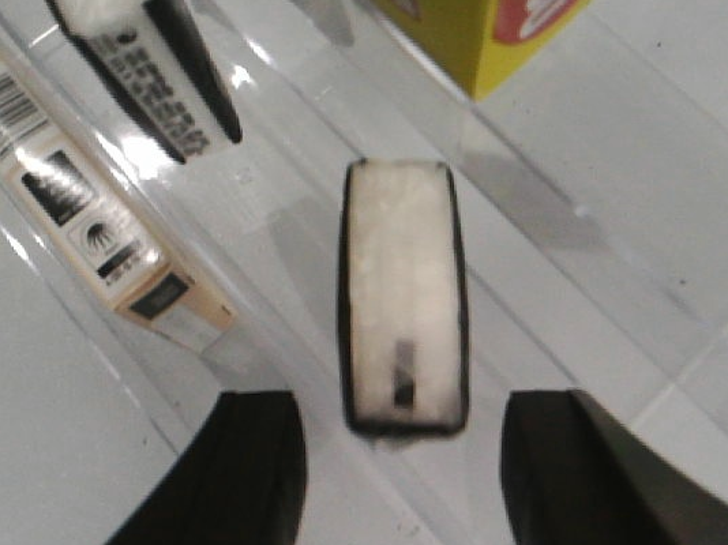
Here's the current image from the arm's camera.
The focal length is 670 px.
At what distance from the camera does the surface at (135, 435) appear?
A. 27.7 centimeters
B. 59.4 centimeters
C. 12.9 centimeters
A
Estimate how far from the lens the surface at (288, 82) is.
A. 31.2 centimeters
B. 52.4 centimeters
A
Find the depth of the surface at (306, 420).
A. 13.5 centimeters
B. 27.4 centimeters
B
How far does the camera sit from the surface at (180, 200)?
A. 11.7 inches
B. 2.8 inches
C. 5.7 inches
A
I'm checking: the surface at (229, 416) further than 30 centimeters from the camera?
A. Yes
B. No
B
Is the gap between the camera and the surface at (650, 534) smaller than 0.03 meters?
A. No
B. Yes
A
